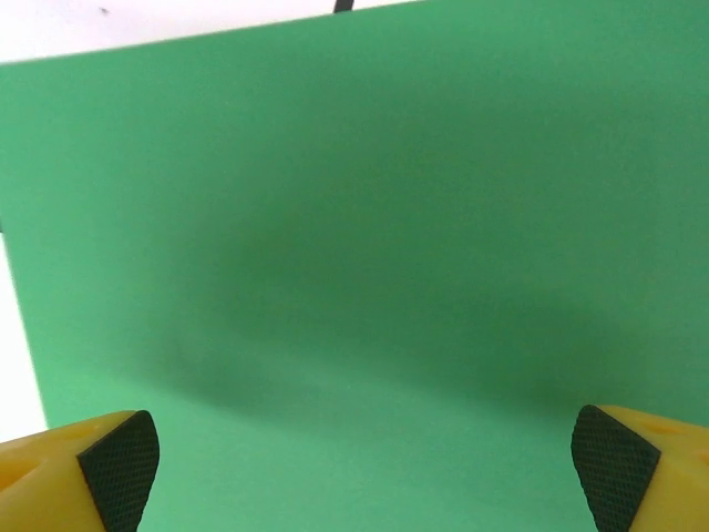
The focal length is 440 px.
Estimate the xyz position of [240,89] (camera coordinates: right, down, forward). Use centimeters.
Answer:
(-2.7, -4.3, 10.3)

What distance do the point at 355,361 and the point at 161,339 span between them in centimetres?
5.2

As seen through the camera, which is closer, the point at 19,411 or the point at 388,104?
the point at 388,104

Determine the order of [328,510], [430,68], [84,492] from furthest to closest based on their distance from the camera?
1. [328,510]
2. [430,68]
3. [84,492]

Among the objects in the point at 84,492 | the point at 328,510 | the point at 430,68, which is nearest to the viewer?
the point at 84,492

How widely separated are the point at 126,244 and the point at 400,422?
8.4cm

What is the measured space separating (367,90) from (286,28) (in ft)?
0.077

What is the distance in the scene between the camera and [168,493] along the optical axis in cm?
12.3

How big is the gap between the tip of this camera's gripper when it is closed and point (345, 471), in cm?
3.1

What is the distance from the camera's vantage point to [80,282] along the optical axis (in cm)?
11.5

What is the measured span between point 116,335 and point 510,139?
0.111 m

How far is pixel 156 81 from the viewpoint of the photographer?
0.104 m

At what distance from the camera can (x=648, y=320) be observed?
103mm

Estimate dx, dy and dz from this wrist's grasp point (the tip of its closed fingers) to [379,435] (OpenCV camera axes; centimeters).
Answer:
(0.5, 0.9, 2.1)

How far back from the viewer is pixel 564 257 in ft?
0.337

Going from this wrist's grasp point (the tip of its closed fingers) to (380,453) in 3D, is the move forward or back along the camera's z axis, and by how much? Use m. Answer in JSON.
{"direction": "forward", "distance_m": 0.022}

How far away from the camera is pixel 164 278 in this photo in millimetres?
112

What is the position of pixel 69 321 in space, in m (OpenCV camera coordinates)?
(-0.077, 0.014, 0.117)

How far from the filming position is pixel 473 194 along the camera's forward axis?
0.102 meters

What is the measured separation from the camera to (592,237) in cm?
10.2

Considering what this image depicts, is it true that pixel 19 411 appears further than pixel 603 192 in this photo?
Yes

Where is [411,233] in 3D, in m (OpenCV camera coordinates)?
(0.014, -0.009, 0.105)

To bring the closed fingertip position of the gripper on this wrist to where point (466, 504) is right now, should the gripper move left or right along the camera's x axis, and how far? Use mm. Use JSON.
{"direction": "right", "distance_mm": 28}

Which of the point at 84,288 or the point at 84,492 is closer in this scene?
the point at 84,492

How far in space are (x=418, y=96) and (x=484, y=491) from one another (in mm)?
101

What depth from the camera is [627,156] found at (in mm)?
98

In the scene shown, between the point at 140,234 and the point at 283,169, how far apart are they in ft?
0.134
